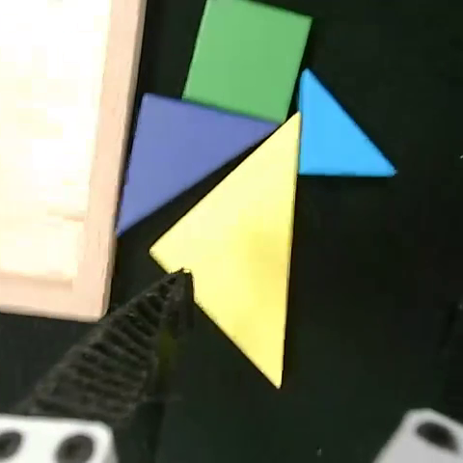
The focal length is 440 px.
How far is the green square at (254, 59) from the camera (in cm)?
14.7
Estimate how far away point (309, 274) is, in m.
0.16
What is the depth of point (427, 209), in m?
0.16
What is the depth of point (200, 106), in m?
0.15
